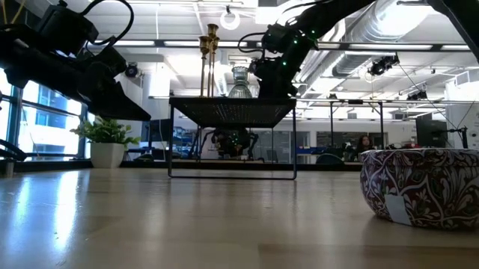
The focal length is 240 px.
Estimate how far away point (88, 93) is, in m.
0.336
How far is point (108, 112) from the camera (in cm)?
40.5
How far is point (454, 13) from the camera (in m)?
0.435
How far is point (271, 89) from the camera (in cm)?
60.0
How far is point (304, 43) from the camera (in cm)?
60.7
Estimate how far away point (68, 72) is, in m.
0.390
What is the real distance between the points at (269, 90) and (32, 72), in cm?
46.9
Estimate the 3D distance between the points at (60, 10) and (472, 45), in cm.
70.2
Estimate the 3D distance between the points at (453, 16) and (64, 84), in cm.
68.5
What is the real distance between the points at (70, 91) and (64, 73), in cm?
2.9
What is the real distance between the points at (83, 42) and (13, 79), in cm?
11.9
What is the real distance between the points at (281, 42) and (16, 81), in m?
0.554
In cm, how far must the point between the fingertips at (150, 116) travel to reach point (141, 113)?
1.8
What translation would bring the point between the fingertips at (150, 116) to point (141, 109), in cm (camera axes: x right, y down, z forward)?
-1.1, -1.2, -1.3
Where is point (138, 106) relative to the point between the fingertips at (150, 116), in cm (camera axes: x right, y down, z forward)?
-1.7, -1.7, -1.6
